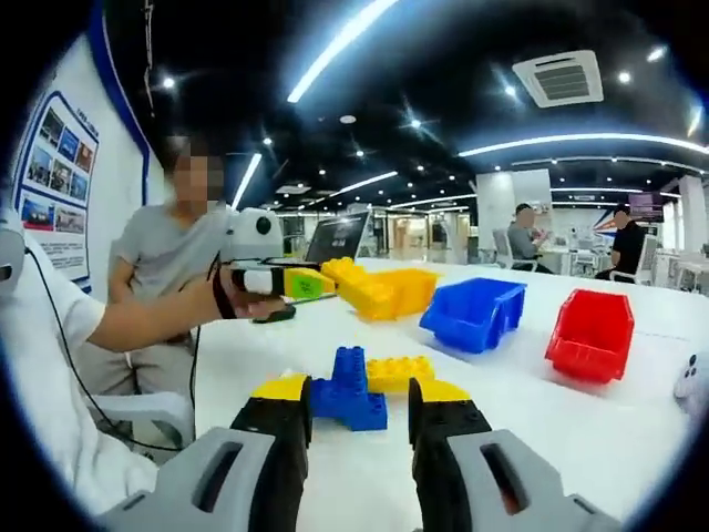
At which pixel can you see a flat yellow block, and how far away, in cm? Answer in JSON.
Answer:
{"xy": [399, 369], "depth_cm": 19.9}

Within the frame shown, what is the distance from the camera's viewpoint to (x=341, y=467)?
0.417 feet

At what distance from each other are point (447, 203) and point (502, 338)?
5052 millimetres

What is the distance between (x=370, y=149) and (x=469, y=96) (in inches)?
80.97

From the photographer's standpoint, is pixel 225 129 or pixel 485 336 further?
pixel 225 129

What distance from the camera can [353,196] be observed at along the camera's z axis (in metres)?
5.230

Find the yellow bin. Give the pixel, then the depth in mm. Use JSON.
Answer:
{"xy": [412, 288], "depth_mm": 461}

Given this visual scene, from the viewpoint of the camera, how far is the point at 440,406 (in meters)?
0.072

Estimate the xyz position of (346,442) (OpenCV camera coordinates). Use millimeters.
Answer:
(-11, 146, 154)

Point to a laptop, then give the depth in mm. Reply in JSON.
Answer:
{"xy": [332, 238], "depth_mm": 823}

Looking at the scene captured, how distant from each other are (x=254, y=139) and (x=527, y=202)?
4598 millimetres

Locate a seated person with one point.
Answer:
[166, 255]

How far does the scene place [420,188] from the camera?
4.888m

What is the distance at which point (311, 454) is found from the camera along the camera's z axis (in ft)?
0.455

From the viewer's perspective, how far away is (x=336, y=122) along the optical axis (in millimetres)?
2887

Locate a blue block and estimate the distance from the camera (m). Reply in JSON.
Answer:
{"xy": [349, 390], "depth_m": 0.169}

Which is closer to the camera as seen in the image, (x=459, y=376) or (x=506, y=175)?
(x=459, y=376)

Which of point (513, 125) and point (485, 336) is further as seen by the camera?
point (513, 125)

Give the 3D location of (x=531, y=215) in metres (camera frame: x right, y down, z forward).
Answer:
(1.857, -0.564, 1.985)

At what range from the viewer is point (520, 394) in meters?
0.177

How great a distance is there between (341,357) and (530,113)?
360.1 cm

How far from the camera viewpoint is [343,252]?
733 millimetres
